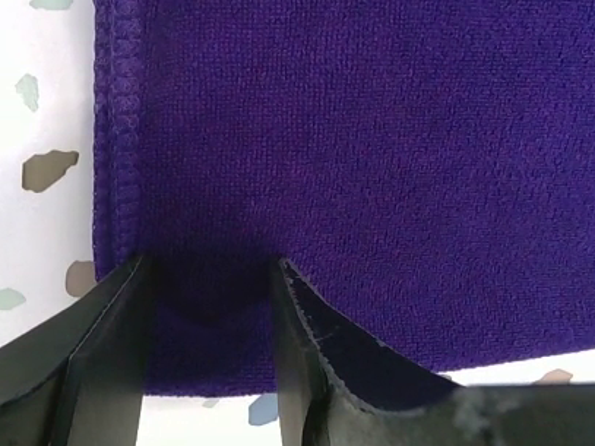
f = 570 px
how much further forward from the gripper tips to the purple towel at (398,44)
=> ~3.5 cm
left/right distance from the fingertips to the purple towel
=> right by 4.7 cm
